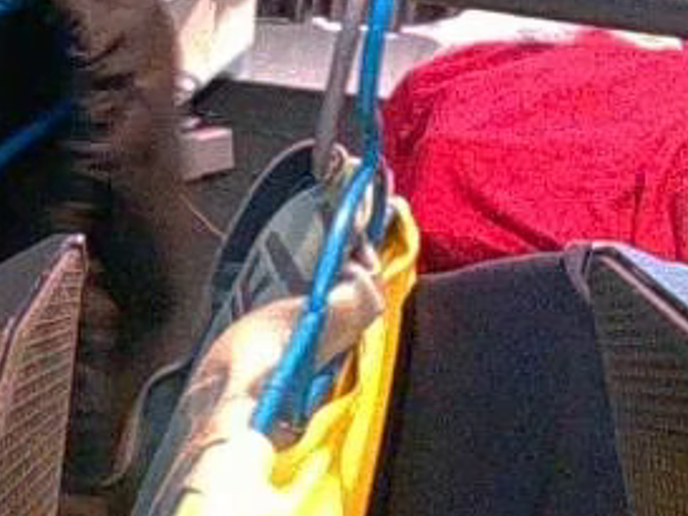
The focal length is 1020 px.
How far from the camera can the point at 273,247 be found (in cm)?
25.1

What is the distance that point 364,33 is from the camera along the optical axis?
24.4 cm

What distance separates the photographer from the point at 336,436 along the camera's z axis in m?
0.22

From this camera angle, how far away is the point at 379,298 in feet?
0.80

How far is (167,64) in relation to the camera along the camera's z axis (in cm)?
32.5

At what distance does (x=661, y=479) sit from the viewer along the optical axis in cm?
9.8

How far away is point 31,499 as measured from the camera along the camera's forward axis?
0.281 feet
